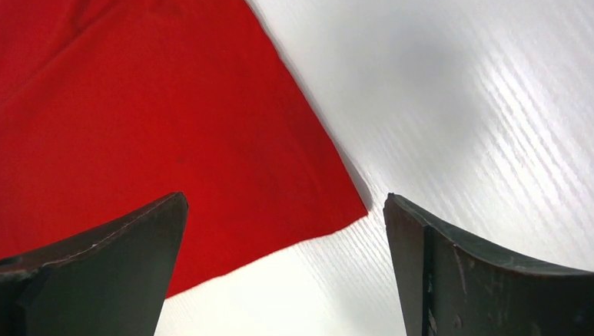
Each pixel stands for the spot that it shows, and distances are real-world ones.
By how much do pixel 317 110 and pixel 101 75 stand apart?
0.183 m

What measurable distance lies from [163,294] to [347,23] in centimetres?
16.0

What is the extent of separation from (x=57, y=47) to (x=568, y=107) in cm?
34.9

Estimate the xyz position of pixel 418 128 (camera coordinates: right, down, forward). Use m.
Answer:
(0.066, -0.022, 0.179)

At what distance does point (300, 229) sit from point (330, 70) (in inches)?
4.13

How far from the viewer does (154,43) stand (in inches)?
9.08

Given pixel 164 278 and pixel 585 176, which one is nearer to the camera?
pixel 164 278

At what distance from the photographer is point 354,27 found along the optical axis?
179mm

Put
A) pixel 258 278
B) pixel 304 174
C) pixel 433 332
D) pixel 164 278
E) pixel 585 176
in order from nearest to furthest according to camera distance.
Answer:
pixel 433 332
pixel 164 278
pixel 585 176
pixel 304 174
pixel 258 278

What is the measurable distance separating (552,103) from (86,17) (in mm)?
308

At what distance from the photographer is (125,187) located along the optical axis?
276 mm

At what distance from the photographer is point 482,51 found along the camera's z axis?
0.159 metres

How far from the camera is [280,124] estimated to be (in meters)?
0.209

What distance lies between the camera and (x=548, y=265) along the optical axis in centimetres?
6.9

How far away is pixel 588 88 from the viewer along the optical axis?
5.80 inches

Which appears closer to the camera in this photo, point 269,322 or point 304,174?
point 304,174

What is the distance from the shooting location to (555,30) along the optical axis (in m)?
0.147

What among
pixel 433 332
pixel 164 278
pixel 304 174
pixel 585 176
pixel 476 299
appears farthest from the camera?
pixel 304 174

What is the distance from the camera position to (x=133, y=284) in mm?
102

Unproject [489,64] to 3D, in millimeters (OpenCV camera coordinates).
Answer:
(94, -51, 159)

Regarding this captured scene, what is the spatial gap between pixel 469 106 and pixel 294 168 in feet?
0.346

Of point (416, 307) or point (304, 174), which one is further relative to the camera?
point (304, 174)

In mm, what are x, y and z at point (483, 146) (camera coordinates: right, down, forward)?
(96, -11, 169)
